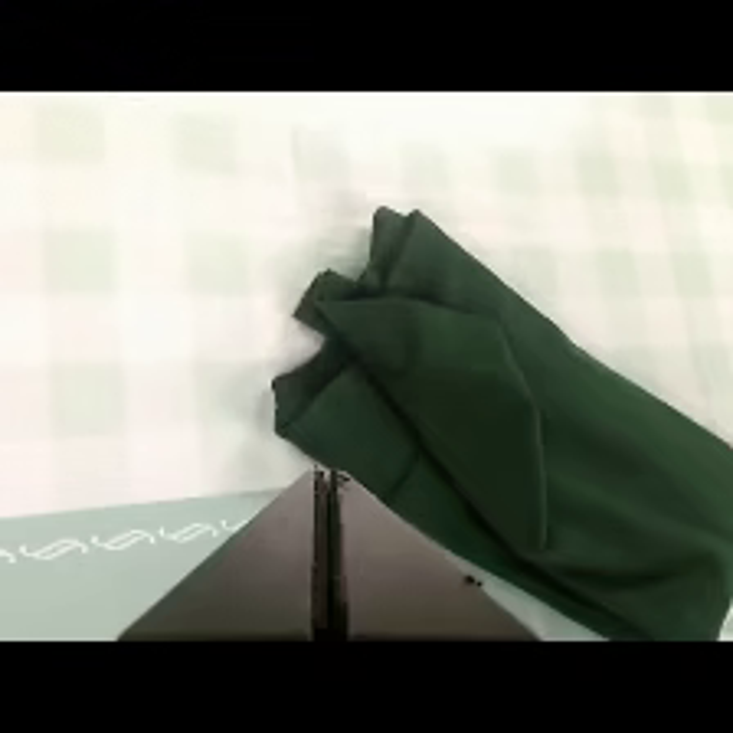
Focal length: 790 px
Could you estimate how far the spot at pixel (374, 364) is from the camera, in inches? 18.5 in
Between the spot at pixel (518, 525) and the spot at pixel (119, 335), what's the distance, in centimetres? 26.4 cm
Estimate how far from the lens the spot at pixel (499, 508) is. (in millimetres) 485 mm
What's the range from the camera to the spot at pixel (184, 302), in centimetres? 44.9 cm
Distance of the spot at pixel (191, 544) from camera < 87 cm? yes
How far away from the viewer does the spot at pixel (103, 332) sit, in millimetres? 427 mm
